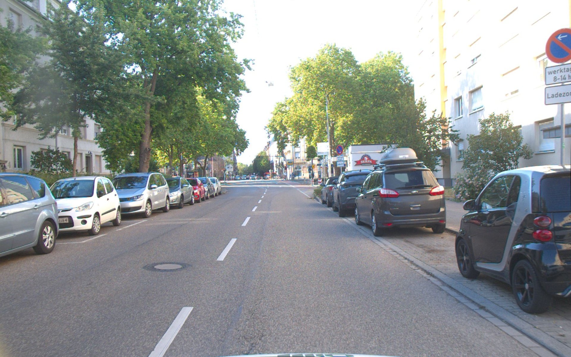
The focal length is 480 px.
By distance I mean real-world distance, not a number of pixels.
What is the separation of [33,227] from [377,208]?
7.48 meters

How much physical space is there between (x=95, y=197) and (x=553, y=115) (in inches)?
708

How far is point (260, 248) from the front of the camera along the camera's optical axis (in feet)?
32.9

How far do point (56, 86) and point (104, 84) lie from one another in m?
2.00

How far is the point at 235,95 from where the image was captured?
111 ft

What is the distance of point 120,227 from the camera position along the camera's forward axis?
14.8 meters

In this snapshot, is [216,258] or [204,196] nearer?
[216,258]

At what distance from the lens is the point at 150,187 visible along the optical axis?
18.8m

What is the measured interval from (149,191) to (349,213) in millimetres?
7852

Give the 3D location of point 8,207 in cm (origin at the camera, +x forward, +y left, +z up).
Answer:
(847, 496, -54)

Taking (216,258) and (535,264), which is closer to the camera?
(535,264)

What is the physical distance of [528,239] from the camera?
17.3 feet

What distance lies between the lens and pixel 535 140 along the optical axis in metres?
21.7

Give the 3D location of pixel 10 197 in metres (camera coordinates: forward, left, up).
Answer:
(8.69, 5.07, -0.37)

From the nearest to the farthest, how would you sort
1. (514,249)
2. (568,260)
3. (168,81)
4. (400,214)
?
(568,260)
(514,249)
(400,214)
(168,81)

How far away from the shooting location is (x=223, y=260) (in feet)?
28.6

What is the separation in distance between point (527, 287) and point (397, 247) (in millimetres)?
4931

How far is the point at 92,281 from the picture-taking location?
6821mm

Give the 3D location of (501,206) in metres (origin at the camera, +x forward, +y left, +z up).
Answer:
(6.05, -2.66, -0.37)

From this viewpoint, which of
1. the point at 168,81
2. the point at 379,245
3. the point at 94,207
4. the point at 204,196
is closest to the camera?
the point at 379,245

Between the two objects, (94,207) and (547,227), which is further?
(94,207)

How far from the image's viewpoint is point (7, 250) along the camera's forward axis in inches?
327

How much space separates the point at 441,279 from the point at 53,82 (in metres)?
20.4
